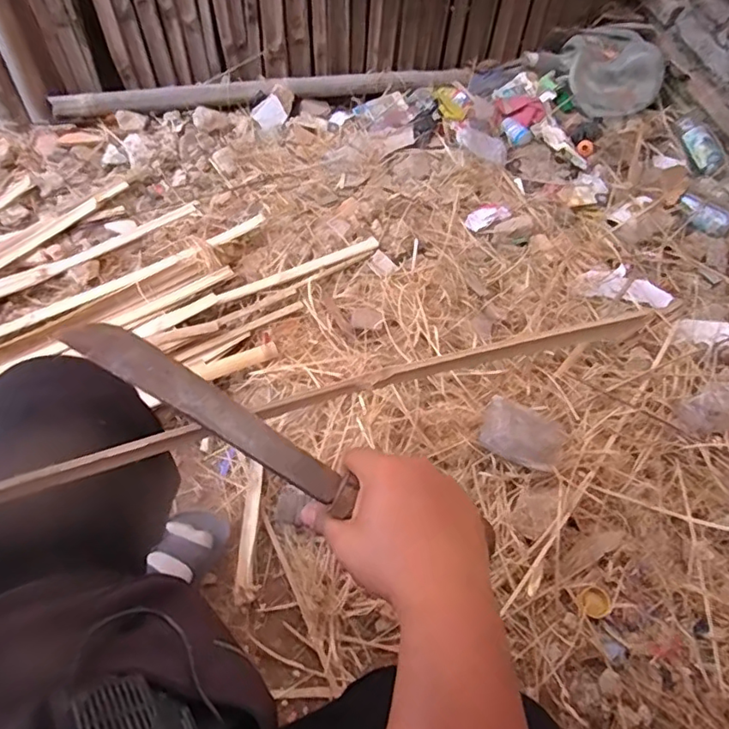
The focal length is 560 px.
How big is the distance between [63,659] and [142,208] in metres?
0.96

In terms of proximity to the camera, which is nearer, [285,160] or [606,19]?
[285,160]

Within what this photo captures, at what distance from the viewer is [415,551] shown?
0.34 metres

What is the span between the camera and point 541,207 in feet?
3.82

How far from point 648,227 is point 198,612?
109.9 cm

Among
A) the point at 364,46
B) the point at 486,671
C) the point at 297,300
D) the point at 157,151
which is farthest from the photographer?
the point at 364,46

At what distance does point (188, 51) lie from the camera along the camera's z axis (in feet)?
3.92

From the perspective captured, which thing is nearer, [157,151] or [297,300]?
[297,300]

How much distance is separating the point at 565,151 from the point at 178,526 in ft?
3.62

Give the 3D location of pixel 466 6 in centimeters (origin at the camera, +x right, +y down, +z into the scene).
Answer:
(23.4, -82.3, 127.8)

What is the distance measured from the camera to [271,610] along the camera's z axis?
0.76m

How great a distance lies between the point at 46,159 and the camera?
1127 millimetres

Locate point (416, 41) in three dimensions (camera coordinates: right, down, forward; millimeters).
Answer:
(122, -759, 1306)

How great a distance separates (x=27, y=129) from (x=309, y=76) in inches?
23.81

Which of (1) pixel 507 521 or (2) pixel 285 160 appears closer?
(1) pixel 507 521

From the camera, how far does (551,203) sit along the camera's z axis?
1.17m

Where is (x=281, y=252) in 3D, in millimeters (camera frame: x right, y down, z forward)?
(-158, -214, 1064)

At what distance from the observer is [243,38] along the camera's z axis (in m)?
1.18

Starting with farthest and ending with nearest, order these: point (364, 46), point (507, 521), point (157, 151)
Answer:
point (364, 46)
point (157, 151)
point (507, 521)

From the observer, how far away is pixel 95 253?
3.341 ft

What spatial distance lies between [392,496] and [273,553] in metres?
0.50

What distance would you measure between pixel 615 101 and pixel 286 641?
52.70 inches

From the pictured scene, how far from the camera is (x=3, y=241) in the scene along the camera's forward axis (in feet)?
3.33
